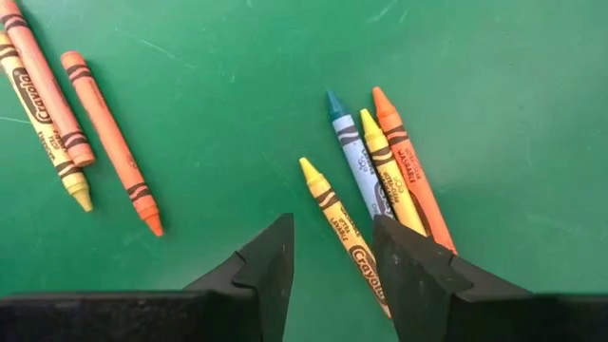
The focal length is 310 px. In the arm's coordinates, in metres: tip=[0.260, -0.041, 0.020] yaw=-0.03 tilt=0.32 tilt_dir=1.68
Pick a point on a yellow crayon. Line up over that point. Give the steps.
Yellow crayon: pixel (334, 214)
Where the gripper would land: (333, 217)
Error right in the picture ≈ 0.001 m
Error up in the picture ≈ 0.002 m
Picture right, in the arm's axes = (cos(yaw), sin(yaw)) = (cos(-0.03), sin(-0.03)) = (1.000, -0.030)
Picture up, in the arm's axes = (-sin(yaw), cos(yaw)) = (0.030, 1.000)
Move = error right × picture right + error up × picture up = 0.001 × (1.000, -0.030) + 0.002 × (0.030, 1.000) = (0.001, 0.002) m
Target = tip + move = (0.260, -0.041) + (0.001, 0.002) = (0.261, -0.039) m
Distance to move = √(0.001² + 0.002²) = 0.002 m
Lined up to begin with (within 0.02 m)? 0.002 < 0.02, so yes
